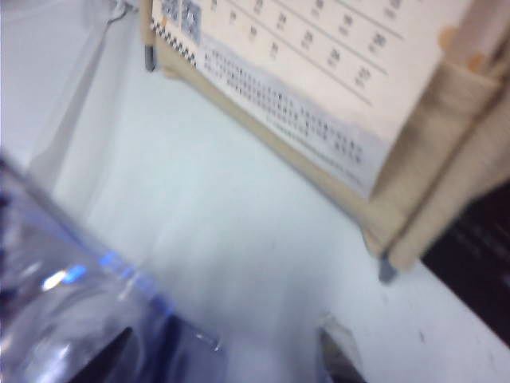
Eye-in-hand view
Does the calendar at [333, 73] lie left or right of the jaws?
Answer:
Relative to my fingers, the calendar is on my right.
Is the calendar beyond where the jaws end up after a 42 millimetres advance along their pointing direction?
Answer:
Yes
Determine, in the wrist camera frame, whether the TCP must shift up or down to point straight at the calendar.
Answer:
To line up on the calendar, the camera view shows the gripper should go up.
